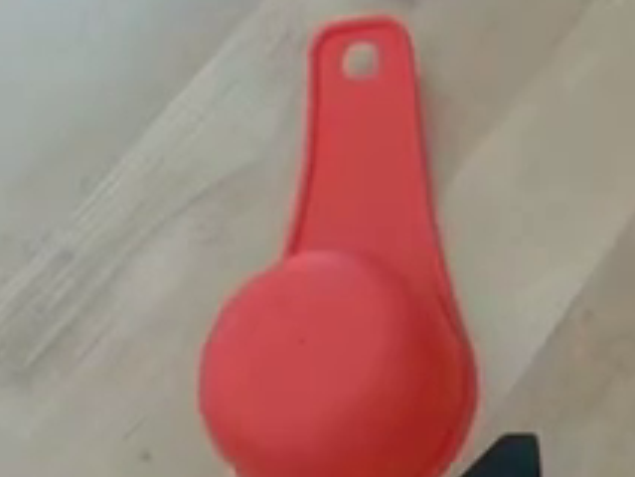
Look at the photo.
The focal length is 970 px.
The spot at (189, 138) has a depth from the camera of 29.1cm.
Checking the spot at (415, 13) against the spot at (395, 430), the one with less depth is the spot at (395, 430).
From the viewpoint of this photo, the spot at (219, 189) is 27.7cm away.
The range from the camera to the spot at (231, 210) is 27.1cm.
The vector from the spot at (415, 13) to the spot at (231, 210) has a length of 7.9cm.
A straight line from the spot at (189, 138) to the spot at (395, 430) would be 12.5cm long.
